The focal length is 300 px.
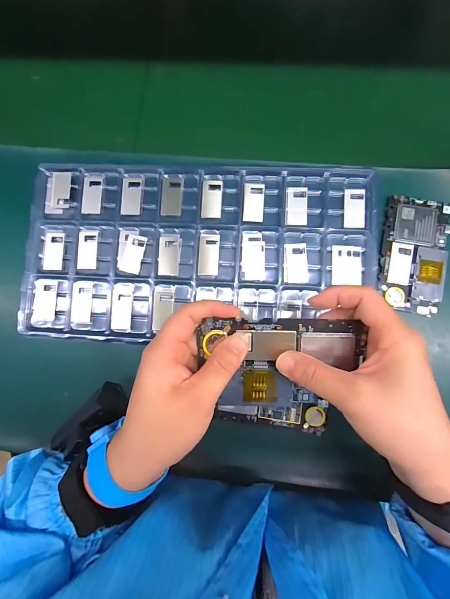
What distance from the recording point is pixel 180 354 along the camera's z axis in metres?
0.207

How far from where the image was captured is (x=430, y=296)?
1.039ft

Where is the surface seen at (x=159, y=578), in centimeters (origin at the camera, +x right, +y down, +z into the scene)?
(-4.0, 16.9, 18.1)

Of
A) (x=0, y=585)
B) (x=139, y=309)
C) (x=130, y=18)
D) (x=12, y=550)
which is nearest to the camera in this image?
(x=0, y=585)

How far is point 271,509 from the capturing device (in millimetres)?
242

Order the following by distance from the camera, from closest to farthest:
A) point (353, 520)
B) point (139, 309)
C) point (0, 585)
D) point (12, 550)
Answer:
1. point (0, 585)
2. point (12, 550)
3. point (353, 520)
4. point (139, 309)

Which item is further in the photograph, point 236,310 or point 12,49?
point 12,49

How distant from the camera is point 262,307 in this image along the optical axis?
1.072ft

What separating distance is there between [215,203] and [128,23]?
2.039ft

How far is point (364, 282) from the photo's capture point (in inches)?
12.71

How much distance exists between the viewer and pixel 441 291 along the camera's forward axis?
316 millimetres

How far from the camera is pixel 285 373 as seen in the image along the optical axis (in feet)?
0.675

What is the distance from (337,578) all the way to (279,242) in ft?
0.906

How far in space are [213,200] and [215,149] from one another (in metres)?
0.423

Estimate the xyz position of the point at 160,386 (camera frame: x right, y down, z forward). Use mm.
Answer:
(-42, 56, 192)

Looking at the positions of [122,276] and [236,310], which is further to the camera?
[122,276]

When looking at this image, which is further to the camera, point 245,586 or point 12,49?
point 12,49

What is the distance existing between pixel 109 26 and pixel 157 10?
0.171 metres

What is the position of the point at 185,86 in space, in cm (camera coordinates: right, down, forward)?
(-8.1, -44.1, 61.8)

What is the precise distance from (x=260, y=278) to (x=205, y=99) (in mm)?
524

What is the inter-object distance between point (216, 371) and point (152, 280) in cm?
16.6

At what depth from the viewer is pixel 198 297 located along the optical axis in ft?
1.080

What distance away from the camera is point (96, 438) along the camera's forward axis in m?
0.218
